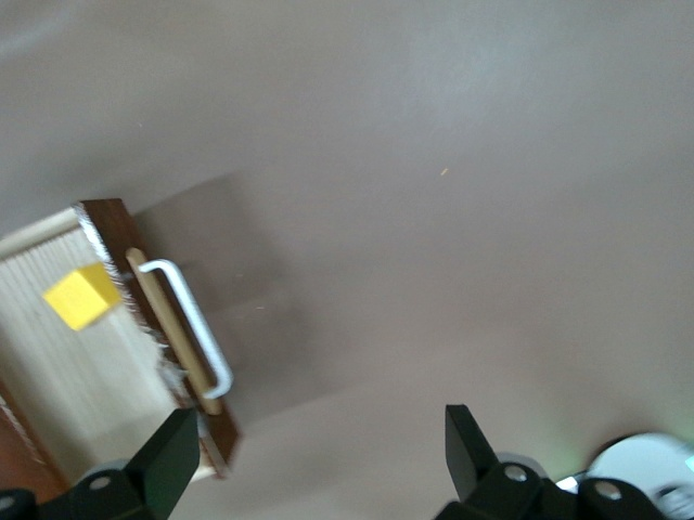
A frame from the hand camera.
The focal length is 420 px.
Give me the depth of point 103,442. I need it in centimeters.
53.4

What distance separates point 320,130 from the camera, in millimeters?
545

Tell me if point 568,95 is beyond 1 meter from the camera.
no

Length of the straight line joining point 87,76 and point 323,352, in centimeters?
48.6

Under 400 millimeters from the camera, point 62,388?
no

